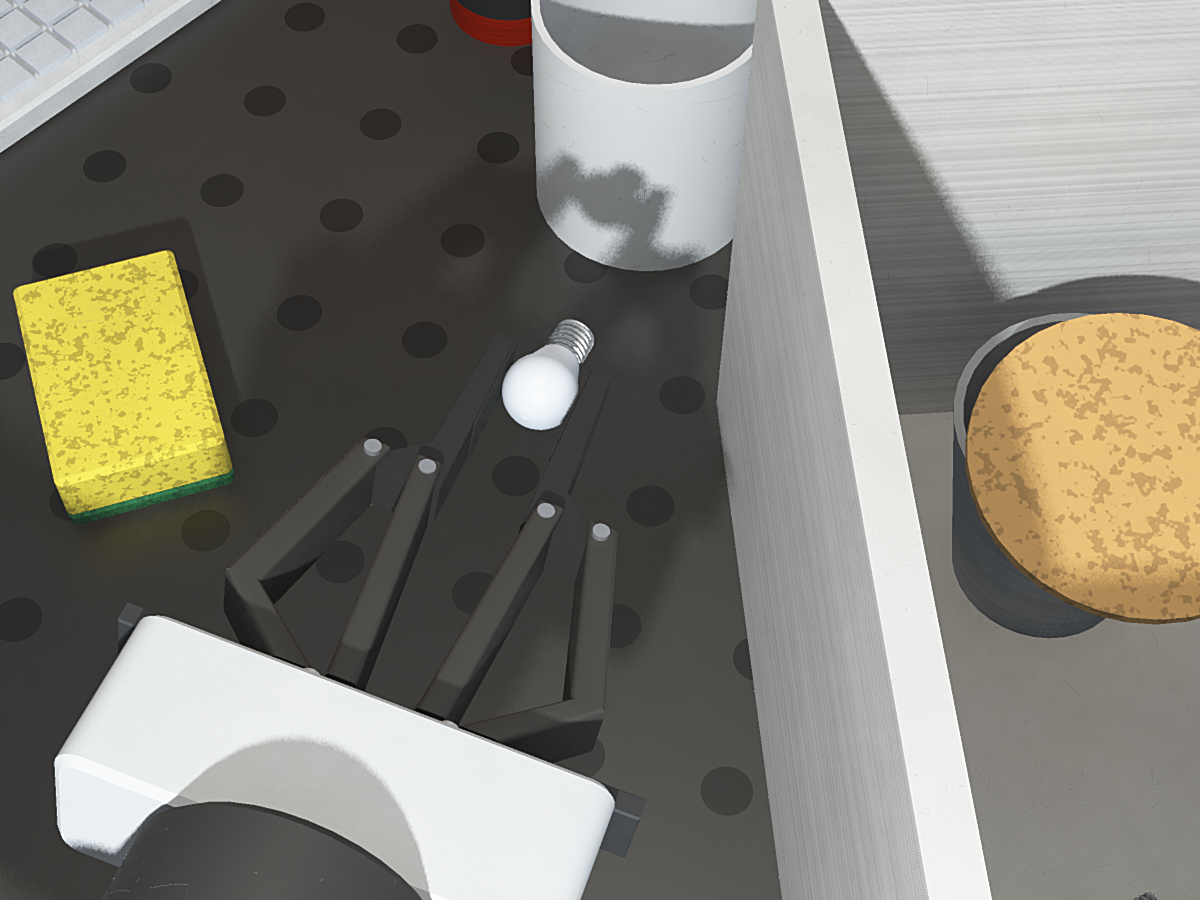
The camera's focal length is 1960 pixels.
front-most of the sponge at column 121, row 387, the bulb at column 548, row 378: bulb
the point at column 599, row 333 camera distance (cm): 73.6
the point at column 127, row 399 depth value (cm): 68.4
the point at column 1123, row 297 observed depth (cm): 66.3
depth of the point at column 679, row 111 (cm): 68.0
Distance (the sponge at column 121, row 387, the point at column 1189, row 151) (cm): 36.6
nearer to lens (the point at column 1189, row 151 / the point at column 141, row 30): point at column 1189, row 151
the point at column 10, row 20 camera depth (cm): 80.0
